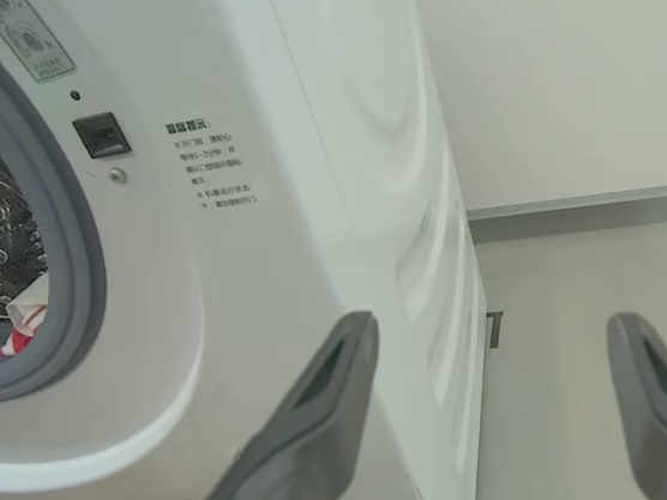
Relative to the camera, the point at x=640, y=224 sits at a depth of 37.7in.
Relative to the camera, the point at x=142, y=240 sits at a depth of 14.6in.
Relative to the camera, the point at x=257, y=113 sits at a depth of 11.6in.
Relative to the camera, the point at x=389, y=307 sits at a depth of 16.3in.
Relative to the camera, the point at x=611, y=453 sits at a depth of 23.3in.
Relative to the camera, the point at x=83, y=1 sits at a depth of 11.4in.
